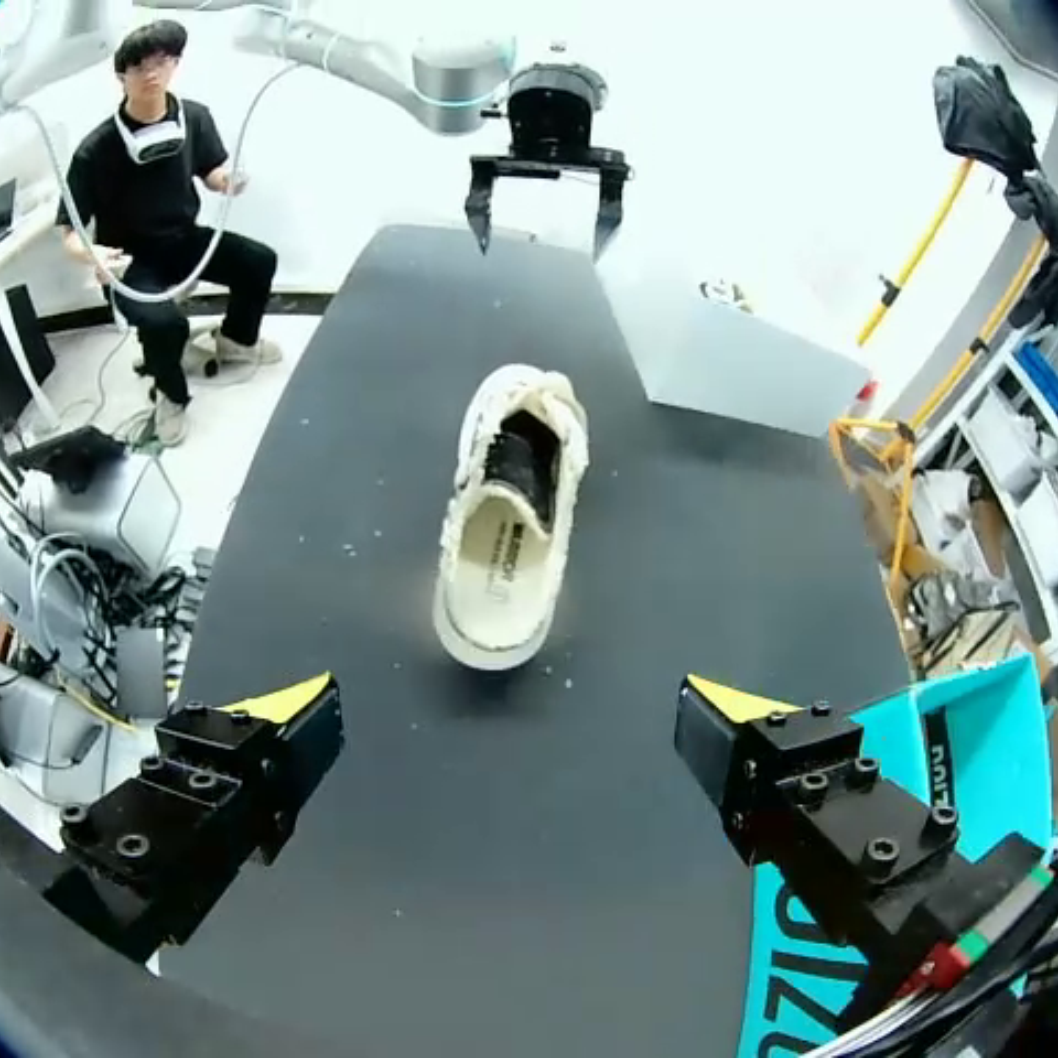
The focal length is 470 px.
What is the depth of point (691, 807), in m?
0.262
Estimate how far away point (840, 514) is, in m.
0.471
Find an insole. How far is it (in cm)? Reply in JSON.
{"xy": [499, 583], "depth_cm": 29.5}
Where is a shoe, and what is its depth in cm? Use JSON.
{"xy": [523, 446], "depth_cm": 32.9}
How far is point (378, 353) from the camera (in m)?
0.450
